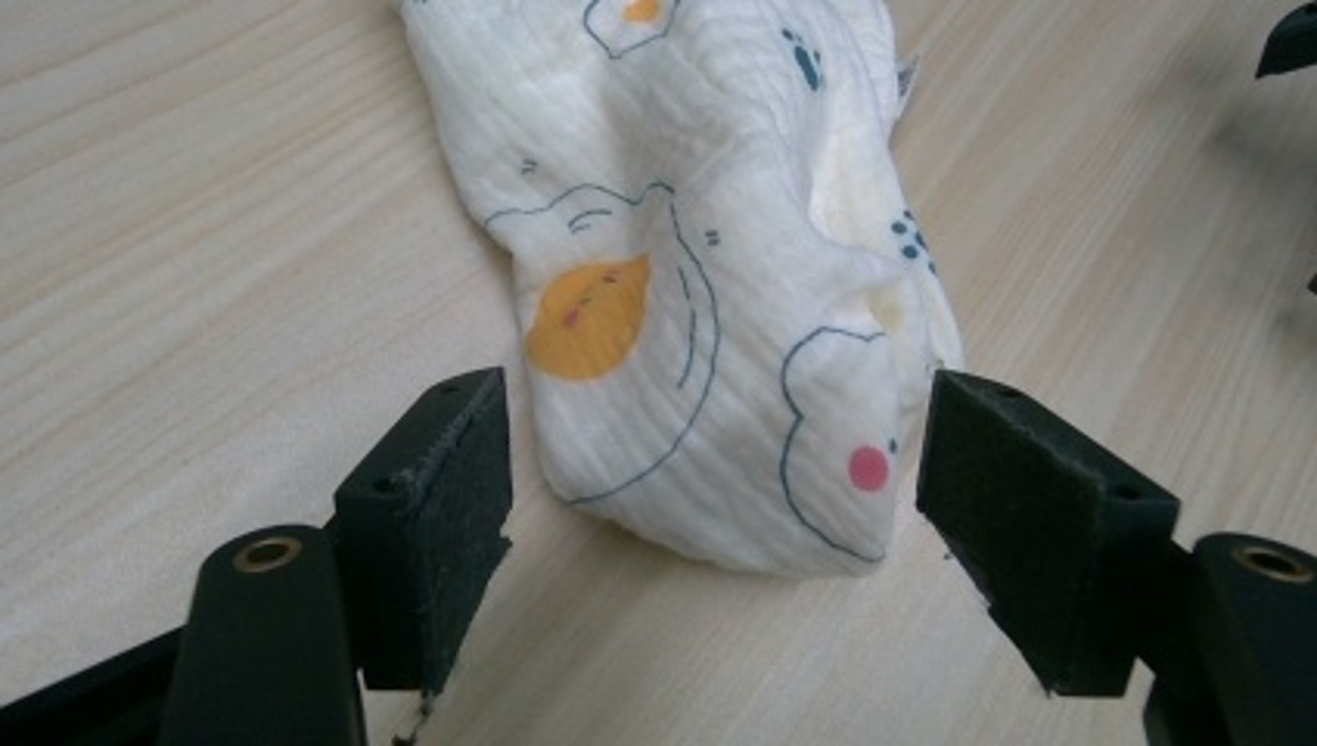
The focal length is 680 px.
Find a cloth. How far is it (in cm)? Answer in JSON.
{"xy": [715, 296], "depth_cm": 12.5}
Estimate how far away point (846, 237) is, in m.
0.158
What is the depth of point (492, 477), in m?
0.093
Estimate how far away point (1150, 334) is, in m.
0.206
